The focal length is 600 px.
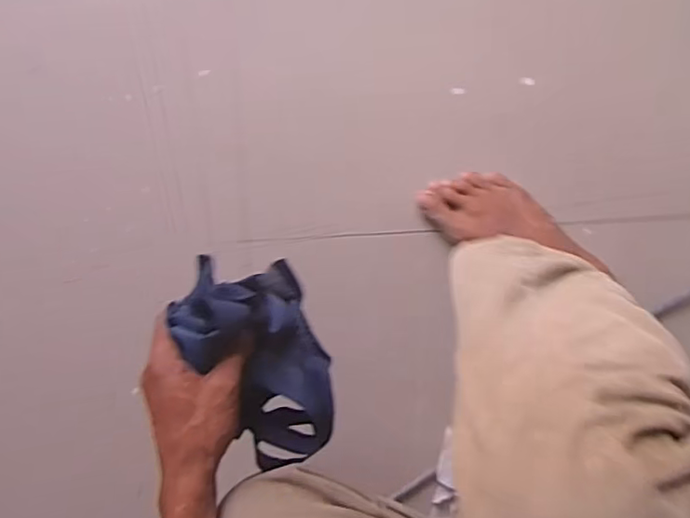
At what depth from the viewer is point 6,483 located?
1320 mm

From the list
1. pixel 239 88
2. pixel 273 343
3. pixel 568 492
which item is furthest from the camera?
pixel 239 88

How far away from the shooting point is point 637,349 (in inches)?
13.22

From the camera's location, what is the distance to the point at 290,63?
0.777 metres

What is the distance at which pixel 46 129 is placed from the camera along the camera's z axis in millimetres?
769

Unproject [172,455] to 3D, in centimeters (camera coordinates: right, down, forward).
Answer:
(-13.5, 15.3, 47.1)

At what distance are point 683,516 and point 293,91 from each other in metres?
0.660

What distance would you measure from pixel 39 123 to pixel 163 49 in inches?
7.38

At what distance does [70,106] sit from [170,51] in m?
0.148

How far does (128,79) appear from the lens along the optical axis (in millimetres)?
754

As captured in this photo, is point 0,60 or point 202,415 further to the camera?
point 0,60

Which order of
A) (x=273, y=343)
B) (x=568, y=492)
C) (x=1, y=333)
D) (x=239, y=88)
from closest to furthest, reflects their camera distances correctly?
(x=568, y=492), (x=273, y=343), (x=239, y=88), (x=1, y=333)

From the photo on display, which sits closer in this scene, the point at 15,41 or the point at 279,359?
the point at 279,359

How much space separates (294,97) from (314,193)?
0.127 meters

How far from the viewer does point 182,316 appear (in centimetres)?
49.2

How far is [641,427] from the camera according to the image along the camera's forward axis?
260 millimetres

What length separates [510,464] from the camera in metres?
0.252

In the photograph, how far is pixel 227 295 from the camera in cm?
49.6

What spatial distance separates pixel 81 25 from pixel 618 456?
77.5 cm

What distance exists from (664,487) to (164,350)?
14.68 inches

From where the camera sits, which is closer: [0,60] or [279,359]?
[279,359]

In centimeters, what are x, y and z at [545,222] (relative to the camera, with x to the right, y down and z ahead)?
(22.7, -4.2, 68.5)

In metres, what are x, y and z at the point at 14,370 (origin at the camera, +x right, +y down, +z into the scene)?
(-0.722, 0.243, 1.319)
